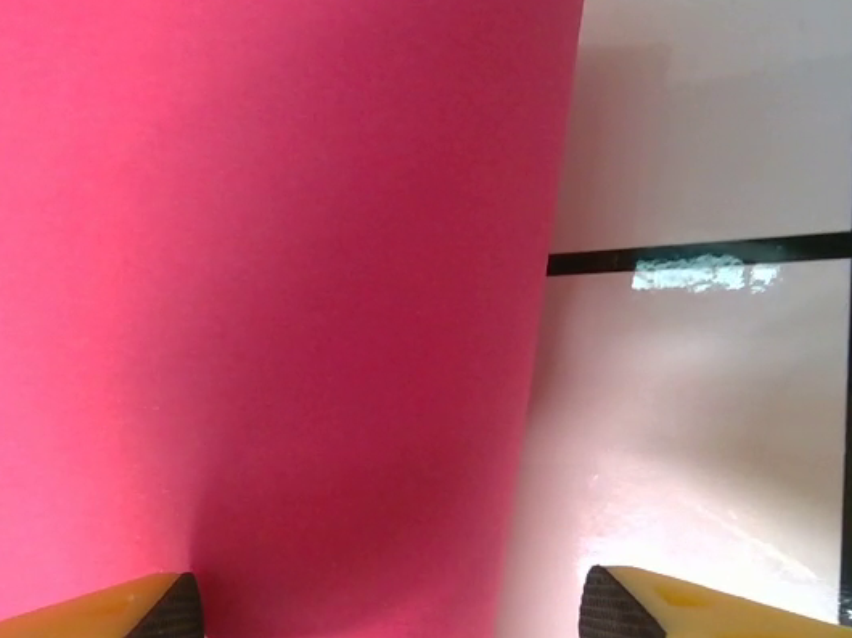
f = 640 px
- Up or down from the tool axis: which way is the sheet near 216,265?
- up
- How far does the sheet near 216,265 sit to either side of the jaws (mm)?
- 24 millimetres left
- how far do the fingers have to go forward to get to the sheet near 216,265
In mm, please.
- 14 millimetres
